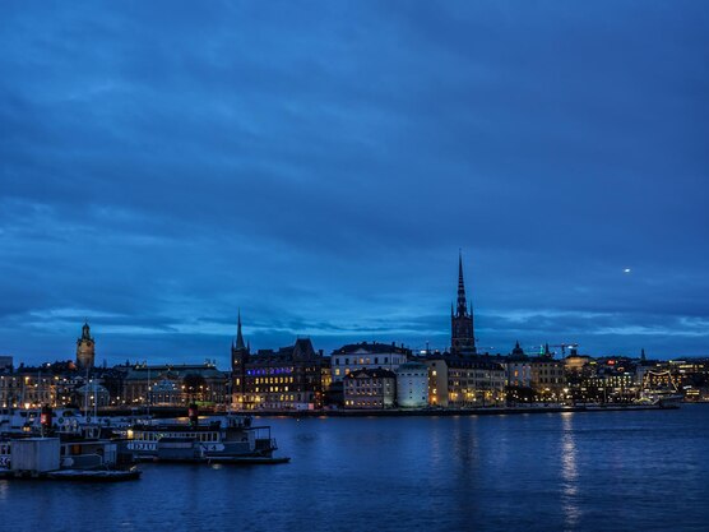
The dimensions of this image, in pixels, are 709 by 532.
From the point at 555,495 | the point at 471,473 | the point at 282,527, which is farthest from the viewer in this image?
the point at 471,473

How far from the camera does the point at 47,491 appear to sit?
165ft

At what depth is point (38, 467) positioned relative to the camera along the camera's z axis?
54.6m

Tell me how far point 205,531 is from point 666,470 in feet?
112

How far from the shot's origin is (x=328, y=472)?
202 feet

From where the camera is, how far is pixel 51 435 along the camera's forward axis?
59304 mm

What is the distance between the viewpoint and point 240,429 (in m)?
70.4

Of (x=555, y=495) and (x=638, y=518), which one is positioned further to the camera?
(x=555, y=495)

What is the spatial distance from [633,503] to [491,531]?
424 inches

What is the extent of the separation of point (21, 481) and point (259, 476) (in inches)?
564

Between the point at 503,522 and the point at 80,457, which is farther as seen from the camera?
the point at 80,457

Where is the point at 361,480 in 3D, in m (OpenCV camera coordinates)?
(0.43, 13.07, 56.41)

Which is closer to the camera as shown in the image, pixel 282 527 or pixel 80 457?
pixel 282 527

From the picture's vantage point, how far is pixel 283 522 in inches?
1628

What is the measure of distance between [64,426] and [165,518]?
99.8 feet

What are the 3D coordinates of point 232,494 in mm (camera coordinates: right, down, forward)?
(-6643, 12453, 50392)

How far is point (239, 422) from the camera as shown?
236ft

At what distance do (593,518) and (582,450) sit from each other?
3719 cm

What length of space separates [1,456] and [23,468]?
2877 millimetres

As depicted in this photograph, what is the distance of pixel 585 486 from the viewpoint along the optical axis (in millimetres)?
51778

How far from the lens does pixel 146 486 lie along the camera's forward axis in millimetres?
53137

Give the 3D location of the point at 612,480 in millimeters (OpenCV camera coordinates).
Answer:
(15288, 12687, 54856)

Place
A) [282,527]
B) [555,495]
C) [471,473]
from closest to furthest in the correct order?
[282,527], [555,495], [471,473]
